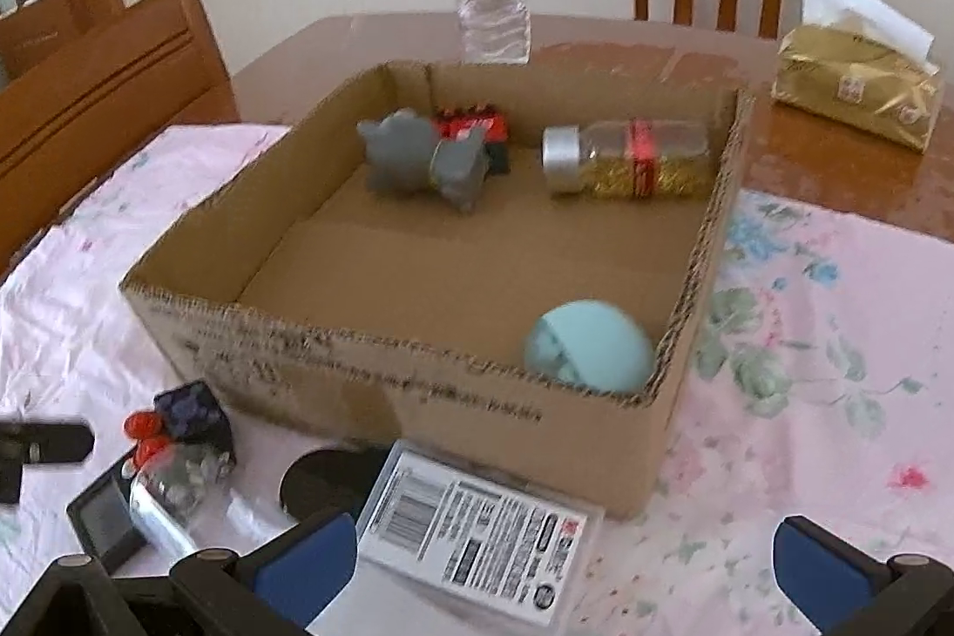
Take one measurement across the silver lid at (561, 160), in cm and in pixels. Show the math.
Physical span ~ 3.8 cm
Endpoints: (559, 126), (564, 193)
Span in the image = sqrt((564 - 559)**2 + (193 - 126)**2) = 67 px
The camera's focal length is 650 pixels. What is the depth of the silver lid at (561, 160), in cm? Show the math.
Distance from the camera = focal length * physical span / span in the image = 650 * 3.8 / 67 = 36.9 cm
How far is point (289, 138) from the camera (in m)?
0.338
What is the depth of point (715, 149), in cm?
37.2
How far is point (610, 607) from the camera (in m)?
0.228
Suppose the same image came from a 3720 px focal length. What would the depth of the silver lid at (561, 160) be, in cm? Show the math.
Distance from the camera = focal length * physical span / span in the image = 3720 * 3.8 / 67 = 211.0 cm
